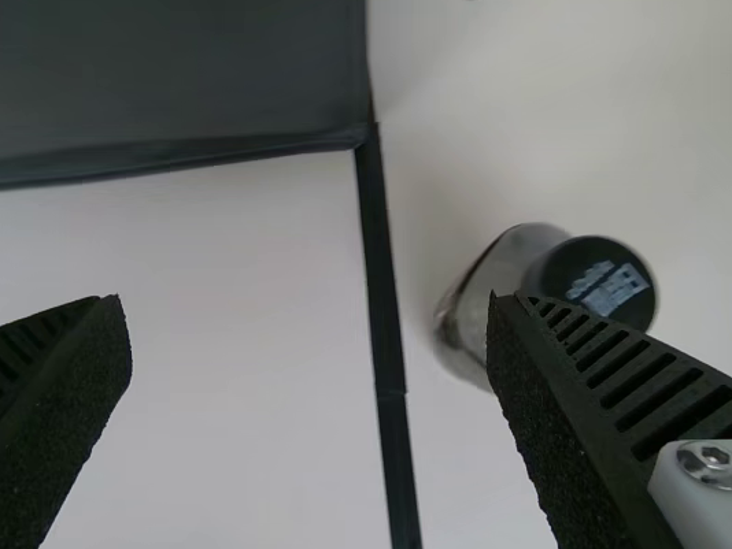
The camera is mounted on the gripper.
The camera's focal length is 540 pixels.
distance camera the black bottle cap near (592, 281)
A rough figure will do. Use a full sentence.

The photo places the black bottle cap near (592, 281) at a depth of 17 cm.

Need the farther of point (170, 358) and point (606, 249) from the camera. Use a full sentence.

Between point (170, 358) and point (606, 249), the more distant from the lens is point (170, 358).

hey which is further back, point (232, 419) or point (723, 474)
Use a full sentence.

Of the pair point (232, 419) and point (723, 474), the one farther out is point (232, 419).

